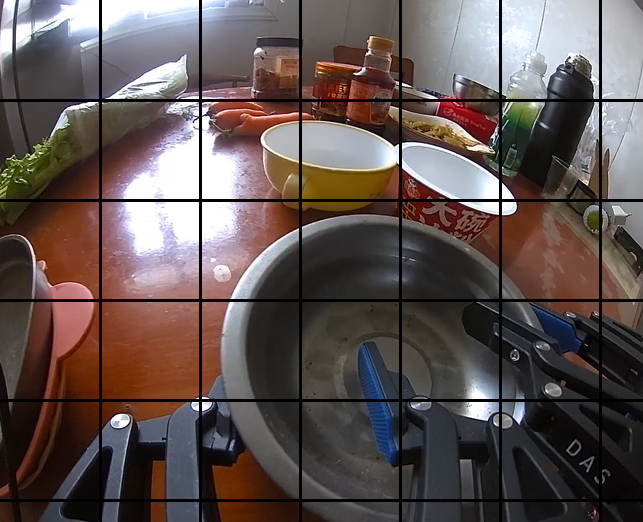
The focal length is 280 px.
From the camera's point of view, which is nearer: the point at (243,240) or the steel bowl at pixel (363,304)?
the steel bowl at pixel (363,304)

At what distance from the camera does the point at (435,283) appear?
151 millimetres

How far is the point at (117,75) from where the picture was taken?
803 millimetres

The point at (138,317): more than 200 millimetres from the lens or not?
no

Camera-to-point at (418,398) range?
78 millimetres

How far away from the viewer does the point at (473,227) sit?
182 millimetres

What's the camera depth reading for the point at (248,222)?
201 millimetres

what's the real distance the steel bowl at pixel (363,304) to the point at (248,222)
105 millimetres

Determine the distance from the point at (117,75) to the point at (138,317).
1370 millimetres

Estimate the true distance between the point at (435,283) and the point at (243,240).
126 millimetres

